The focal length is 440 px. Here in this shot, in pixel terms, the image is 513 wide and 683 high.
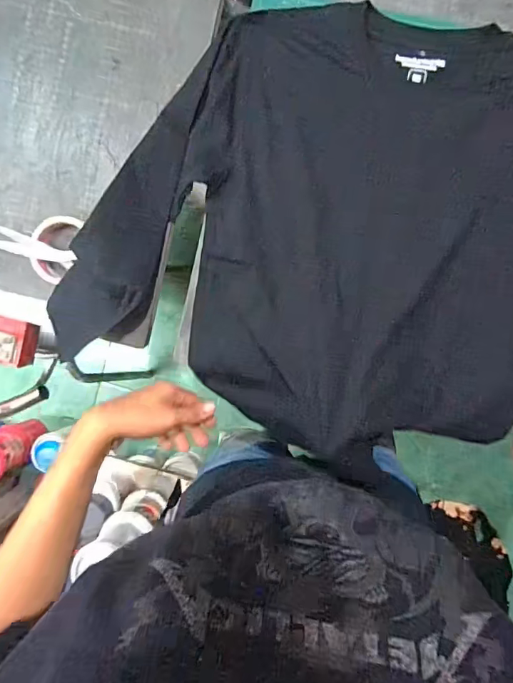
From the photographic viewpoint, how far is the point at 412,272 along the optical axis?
1.854 feet

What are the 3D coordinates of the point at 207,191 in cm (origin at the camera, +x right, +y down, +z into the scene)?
(-6.2, -19.9, 57.1)

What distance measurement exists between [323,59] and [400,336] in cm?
37.4

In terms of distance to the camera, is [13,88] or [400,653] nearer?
[400,653]

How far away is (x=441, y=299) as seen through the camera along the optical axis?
573 millimetres

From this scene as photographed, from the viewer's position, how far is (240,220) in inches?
22.47

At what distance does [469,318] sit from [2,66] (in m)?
0.730

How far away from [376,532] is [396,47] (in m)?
0.563

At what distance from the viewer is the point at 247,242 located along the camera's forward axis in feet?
1.884

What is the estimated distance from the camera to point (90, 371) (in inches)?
64.31

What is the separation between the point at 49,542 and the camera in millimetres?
444

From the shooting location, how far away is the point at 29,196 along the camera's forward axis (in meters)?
0.634

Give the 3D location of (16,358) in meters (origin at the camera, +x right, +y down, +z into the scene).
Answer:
(-0.355, 0.020, 0.690)

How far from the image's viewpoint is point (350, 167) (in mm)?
549

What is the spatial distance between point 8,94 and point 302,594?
707 mm

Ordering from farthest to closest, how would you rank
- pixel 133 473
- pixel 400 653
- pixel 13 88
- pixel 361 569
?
pixel 133 473 → pixel 13 88 → pixel 361 569 → pixel 400 653

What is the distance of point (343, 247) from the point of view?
1.821 ft

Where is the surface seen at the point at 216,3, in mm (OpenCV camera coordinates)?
(-52, -453, 560)

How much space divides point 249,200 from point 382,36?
270 mm

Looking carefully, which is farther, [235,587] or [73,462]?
[73,462]

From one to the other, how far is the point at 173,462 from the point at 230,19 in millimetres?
1241

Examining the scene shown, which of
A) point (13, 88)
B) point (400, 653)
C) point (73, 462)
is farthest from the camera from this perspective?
point (13, 88)

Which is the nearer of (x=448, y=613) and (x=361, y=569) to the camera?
(x=448, y=613)
